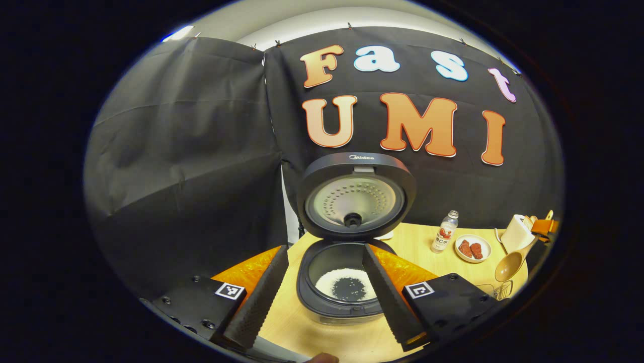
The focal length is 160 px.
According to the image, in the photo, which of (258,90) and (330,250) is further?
(258,90)

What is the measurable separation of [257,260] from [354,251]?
349 mm

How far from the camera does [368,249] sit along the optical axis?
132 mm

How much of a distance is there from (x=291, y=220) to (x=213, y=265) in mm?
816

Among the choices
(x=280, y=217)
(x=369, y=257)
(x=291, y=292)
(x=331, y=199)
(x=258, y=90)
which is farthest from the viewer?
(x=280, y=217)

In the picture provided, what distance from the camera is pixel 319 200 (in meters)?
0.327

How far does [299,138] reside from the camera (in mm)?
1071

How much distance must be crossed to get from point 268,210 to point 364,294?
3.040 ft

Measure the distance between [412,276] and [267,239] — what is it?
1.225 metres

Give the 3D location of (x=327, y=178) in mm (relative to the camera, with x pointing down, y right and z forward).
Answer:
(-10, 10, 260)

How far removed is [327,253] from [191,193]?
61.3cm

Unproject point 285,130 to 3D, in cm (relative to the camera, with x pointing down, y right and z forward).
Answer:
(-42.1, -25.3, 105.7)

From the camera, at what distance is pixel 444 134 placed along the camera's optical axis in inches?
21.52

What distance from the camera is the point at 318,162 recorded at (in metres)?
0.268

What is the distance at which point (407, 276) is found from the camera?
80 millimetres

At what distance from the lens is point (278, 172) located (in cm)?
114.2

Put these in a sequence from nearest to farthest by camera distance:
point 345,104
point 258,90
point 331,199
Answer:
1. point 331,199
2. point 345,104
3. point 258,90

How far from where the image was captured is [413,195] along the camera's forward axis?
0.264m

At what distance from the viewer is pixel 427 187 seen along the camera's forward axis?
666 millimetres

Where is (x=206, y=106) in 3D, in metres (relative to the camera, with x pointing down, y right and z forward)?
(-0.430, -0.566, 0.556)

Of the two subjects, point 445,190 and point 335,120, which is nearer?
point 445,190

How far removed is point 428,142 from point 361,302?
73.8 centimetres

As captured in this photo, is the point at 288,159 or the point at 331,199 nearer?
the point at 331,199
